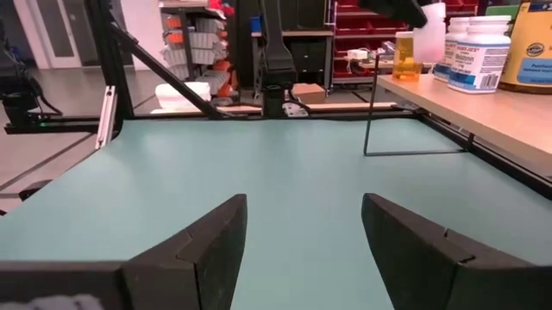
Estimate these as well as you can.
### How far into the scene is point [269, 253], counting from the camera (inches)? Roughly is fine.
In camera coordinates, point [269, 253] has a depth of 12 inches.

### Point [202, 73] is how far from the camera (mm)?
The z-distance from the camera to point [202, 73] is 2780 millimetres.

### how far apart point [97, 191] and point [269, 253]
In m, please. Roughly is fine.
The distance separating point [97, 191] and point [269, 253] is roughly 0.29 metres.

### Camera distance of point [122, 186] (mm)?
The range from the camera to point [122, 186] is 424 millimetres.

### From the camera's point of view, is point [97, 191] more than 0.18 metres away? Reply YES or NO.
YES

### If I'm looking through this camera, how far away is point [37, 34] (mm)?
The camera sees point [37, 34] at a depth of 4176 millimetres.

